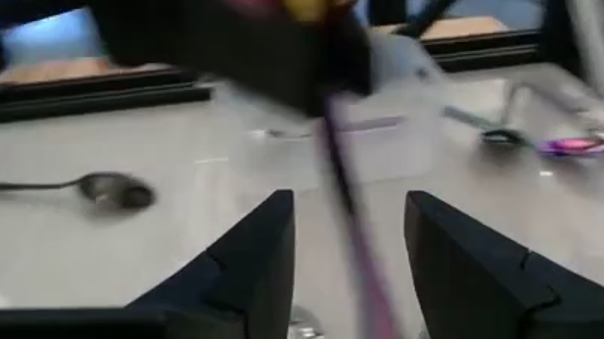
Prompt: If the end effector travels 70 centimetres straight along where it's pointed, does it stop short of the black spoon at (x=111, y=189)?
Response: No.

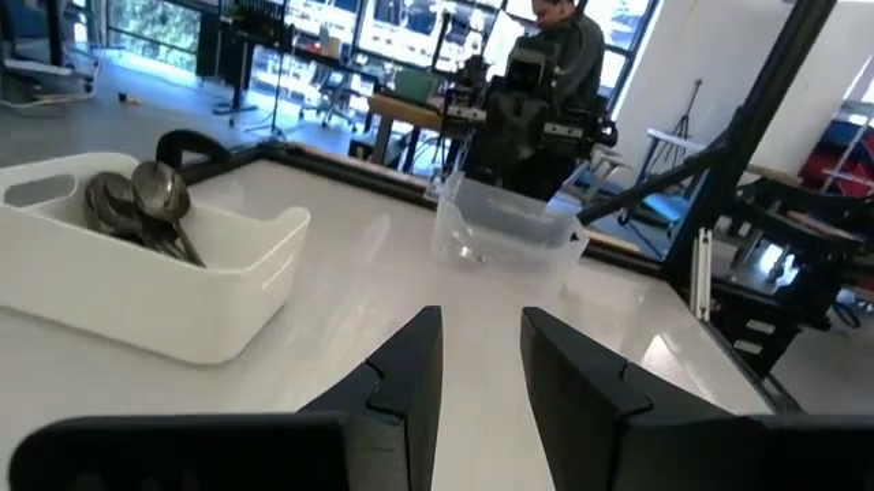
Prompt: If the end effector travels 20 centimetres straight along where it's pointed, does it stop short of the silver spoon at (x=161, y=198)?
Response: Yes.

